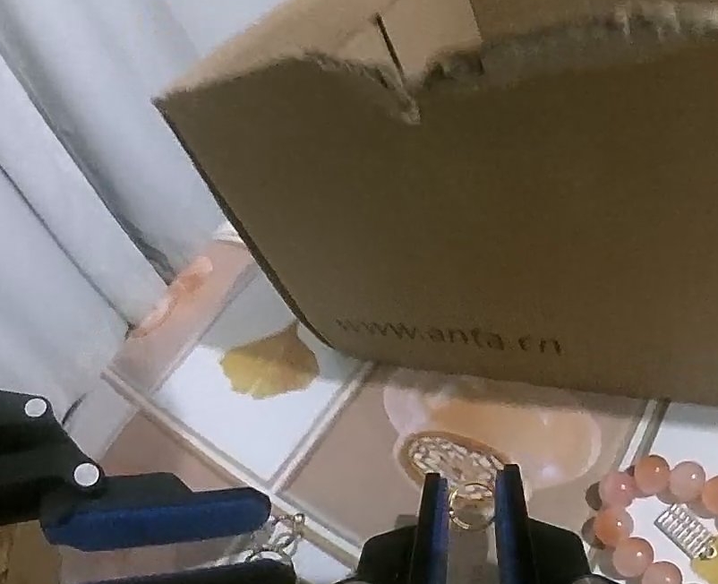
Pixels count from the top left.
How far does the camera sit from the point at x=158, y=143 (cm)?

I'd say 118.8 cm.

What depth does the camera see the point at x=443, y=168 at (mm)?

About 109 mm.

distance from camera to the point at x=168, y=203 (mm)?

Somewhere near 1240 mm.

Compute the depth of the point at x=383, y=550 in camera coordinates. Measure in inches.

Estimated at 3.5 in.

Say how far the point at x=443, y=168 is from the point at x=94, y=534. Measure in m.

roughly 0.118 m

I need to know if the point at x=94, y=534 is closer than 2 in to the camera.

nope

